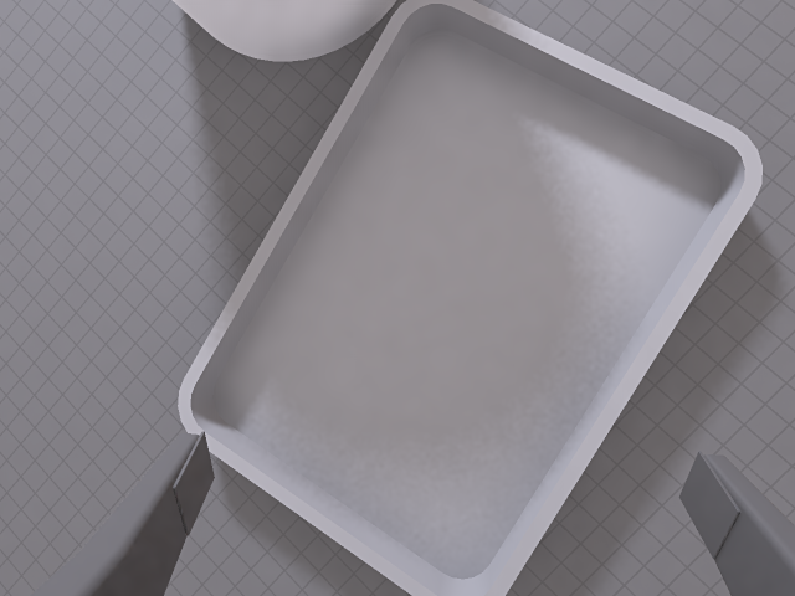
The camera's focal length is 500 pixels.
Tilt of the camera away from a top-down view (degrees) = 9
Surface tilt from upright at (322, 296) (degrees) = 90
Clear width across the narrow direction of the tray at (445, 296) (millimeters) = 156
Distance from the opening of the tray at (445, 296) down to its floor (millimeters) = 20
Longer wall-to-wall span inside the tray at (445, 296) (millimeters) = 220
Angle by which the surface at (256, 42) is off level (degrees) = 86
